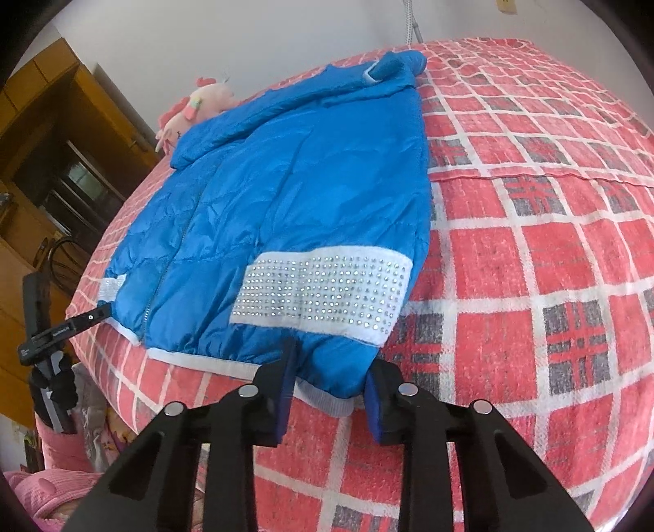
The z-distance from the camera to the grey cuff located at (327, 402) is 0.097 m.
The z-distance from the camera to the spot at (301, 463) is 0.094 m.
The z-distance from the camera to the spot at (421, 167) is 0.132 m.
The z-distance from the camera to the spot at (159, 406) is 0.139 m.
